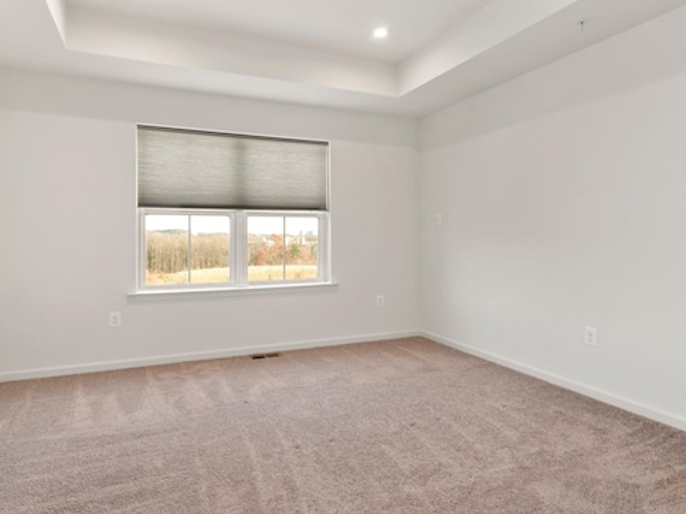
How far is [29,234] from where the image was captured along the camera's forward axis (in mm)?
3707

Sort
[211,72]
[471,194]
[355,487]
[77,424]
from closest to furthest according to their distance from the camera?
[355,487], [77,424], [211,72], [471,194]

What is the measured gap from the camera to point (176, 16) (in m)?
3.35

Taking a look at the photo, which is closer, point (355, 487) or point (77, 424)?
point (355, 487)

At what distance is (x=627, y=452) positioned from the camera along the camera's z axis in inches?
91.9

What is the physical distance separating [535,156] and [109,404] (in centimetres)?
363

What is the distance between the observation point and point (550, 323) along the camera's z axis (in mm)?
3480

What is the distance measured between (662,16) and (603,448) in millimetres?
2522

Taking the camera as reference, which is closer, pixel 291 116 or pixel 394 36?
pixel 394 36

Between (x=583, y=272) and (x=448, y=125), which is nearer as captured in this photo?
(x=583, y=272)

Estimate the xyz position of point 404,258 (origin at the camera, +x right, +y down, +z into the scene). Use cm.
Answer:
(70, 1, 506)

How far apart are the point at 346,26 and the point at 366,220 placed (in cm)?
196

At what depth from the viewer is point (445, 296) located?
471cm

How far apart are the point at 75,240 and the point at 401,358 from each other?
9.73ft

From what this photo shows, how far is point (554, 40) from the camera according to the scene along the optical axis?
118 inches

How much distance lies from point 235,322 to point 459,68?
2985 millimetres

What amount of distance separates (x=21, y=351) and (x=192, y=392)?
4.93ft

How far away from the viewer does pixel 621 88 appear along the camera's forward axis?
2.88 meters

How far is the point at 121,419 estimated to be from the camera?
9.56 feet

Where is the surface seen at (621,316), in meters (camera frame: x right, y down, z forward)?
(1.84, 0.39, 2.94)

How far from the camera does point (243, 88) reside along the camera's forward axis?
4.02 m

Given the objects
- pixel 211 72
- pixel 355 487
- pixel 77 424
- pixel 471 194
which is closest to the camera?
pixel 355 487

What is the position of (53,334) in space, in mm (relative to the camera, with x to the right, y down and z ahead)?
(-2341, 628, 3796)
